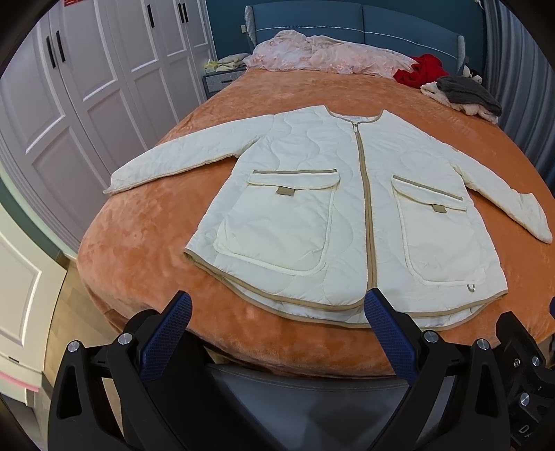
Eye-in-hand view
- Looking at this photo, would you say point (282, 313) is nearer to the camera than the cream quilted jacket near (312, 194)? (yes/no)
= yes
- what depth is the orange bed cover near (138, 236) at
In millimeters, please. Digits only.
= 331
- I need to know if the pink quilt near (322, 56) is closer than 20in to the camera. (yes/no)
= no
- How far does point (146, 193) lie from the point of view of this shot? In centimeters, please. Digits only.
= 40.7
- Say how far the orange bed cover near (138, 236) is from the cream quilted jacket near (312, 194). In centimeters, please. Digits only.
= 31.6
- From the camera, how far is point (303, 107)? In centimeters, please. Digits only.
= 63.1
